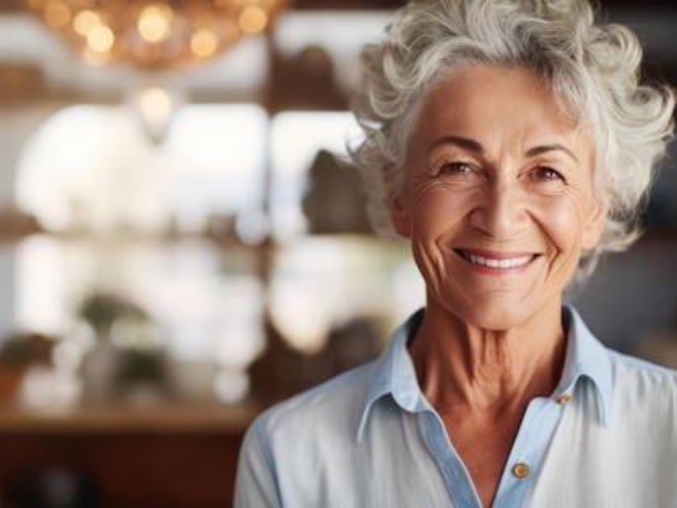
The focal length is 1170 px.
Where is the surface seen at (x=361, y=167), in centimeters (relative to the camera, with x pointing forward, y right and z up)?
(159, 3, 12)

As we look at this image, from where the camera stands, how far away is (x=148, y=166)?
4.82 m

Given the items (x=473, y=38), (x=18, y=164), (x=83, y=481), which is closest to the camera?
(x=473, y=38)

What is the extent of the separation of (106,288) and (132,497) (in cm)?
90

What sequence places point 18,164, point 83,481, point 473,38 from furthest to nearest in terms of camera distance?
point 18,164 → point 83,481 → point 473,38

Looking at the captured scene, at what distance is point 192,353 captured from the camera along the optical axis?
4765 millimetres

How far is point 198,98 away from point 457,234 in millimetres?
3352

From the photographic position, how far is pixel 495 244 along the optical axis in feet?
4.39

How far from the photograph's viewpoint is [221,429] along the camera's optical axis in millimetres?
4222

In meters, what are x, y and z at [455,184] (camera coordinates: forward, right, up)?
(1.36, 0.14, 0.08)

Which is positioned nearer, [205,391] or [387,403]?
[387,403]

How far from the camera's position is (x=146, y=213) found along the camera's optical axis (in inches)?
189

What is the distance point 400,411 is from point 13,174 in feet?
12.2

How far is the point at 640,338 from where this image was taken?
4469 millimetres

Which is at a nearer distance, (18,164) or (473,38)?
(473,38)

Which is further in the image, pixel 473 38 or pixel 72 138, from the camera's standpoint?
pixel 72 138

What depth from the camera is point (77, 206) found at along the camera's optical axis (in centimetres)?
442

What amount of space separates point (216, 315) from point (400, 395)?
3.46 metres

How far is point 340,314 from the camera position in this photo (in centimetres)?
469

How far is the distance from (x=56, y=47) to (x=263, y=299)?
4.88 ft

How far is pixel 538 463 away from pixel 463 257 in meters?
0.26

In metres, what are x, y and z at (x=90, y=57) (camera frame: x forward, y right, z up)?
(2.79, -0.60, 0.47)

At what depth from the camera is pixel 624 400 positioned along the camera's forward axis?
1395 millimetres
